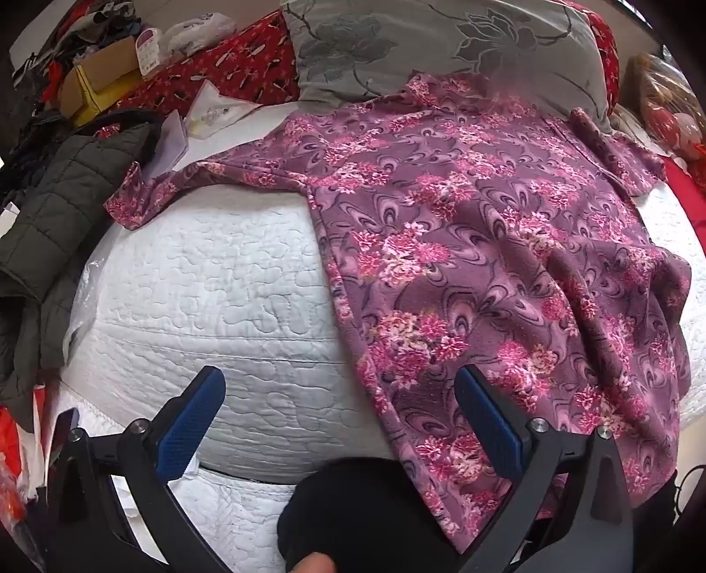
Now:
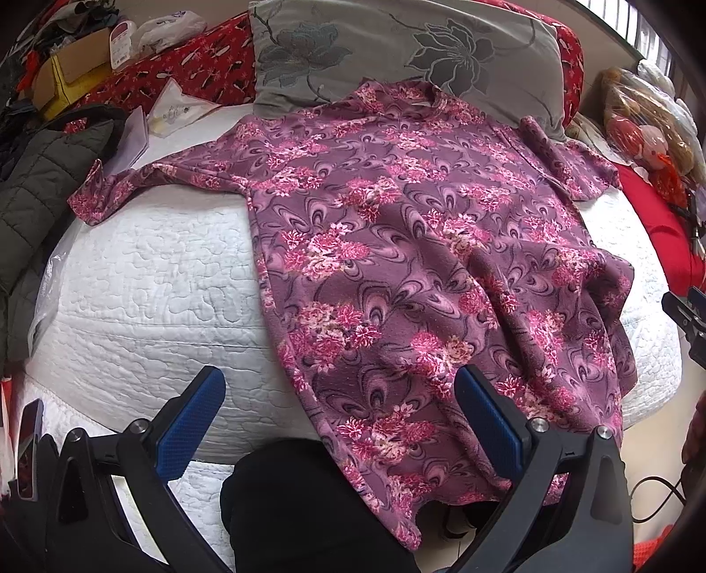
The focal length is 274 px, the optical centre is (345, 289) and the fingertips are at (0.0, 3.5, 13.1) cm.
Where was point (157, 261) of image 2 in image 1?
[207, 266]
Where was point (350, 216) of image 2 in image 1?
[424, 215]
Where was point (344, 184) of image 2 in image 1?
[414, 180]
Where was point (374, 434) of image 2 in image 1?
[453, 452]
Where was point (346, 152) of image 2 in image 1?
[408, 146]
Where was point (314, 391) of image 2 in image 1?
[396, 410]
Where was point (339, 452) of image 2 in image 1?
[421, 477]
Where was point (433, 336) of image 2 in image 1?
[519, 345]
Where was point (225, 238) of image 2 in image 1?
[286, 240]
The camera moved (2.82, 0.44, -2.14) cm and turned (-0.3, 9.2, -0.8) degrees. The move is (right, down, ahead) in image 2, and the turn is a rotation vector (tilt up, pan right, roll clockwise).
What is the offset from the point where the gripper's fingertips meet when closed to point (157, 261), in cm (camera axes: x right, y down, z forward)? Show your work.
In image 1: (207, 266)
Lens distortion: too large to triangulate
Estimated depth ≈ 24.1 cm
Right of the camera ≈ -20.1 cm
Down from the camera ≈ -3.0 cm
From the fingertips = (right, down, depth) − fingertips = (-20.1, -3.0, 24.1) − (0.0, 3.5, 13.1) = (-20.1, -6.5, 11.0) cm
Between the fingers? no
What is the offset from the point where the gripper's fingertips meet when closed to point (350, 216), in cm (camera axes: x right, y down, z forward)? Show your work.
In image 1: (424, 215)
Lens distortion: too large to triangulate
Estimated depth ≈ 25.3 cm
Right of the camera ≈ 0.5 cm
Down from the camera ≈ -6.9 cm
From the fingertips = (right, down, depth) − fingertips = (0.5, -6.9, 25.3) − (0.0, 3.5, 13.1) = (0.5, -10.4, 12.2) cm
Between the fingers? no
